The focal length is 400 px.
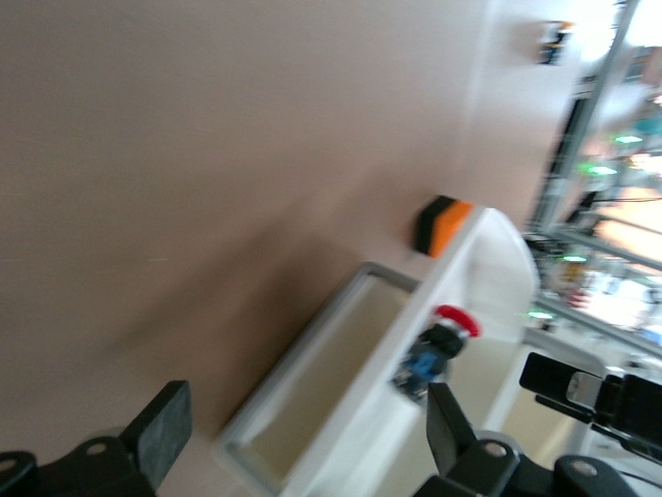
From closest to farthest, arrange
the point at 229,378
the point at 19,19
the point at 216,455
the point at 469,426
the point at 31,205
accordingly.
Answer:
the point at 469,426 → the point at 19,19 → the point at 31,205 → the point at 229,378 → the point at 216,455

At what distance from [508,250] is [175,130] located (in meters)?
0.32

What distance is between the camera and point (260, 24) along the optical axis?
0.27 m

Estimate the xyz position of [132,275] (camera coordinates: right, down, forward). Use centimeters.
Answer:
(-13.7, 1.6, 27.2)

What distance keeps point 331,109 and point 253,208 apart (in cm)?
11.7

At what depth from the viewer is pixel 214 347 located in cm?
36.4

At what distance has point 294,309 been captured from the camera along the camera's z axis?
44.2 centimetres

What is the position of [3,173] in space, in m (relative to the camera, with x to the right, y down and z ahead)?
(-0.163, -0.039, 0.196)

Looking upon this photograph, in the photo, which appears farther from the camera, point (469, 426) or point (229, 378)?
point (229, 378)

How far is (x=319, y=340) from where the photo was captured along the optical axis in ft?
1.54

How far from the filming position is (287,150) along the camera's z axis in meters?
0.34

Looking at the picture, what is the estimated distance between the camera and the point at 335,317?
0.48 meters

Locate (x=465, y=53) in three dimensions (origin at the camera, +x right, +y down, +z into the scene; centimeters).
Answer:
(17.6, -26.6, 53.1)

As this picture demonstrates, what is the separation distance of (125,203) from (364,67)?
0.825ft

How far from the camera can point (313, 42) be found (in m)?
0.32

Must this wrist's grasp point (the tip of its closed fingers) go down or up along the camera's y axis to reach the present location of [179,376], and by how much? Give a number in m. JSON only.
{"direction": "down", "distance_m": 0.044}

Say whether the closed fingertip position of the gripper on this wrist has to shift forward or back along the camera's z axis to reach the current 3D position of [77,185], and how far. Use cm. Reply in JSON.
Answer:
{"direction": "forward", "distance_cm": 5.9}

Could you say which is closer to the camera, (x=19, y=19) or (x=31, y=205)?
(x=19, y=19)

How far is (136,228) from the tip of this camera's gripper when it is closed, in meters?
0.17

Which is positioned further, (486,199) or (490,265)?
(486,199)

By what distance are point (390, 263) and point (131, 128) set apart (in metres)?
0.42

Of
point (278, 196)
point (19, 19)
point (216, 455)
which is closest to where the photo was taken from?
point (19, 19)

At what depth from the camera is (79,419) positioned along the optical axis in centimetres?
28.1

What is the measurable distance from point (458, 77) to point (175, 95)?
422mm

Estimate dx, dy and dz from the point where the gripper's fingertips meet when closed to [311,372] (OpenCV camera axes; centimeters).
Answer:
(-1.5, 7.4, 29.6)

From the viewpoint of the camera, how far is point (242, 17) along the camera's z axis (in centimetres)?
26.3
